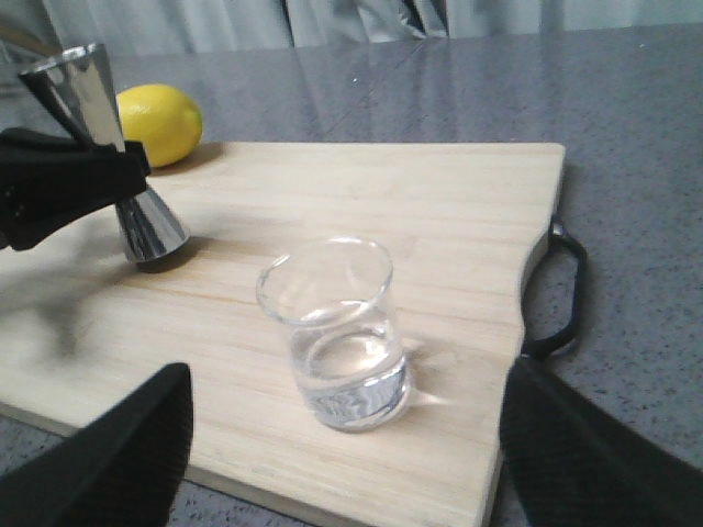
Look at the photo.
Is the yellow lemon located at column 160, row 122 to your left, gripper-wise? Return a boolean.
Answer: true
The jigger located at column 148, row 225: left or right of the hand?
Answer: left
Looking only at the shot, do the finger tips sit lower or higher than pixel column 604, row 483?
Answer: higher
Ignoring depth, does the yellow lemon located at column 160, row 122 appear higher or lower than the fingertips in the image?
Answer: higher
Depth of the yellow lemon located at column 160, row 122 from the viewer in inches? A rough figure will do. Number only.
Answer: 16
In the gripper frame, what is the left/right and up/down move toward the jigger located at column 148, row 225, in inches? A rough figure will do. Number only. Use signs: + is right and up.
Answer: (-5, -1)
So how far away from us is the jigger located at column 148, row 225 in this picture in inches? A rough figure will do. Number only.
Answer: 12
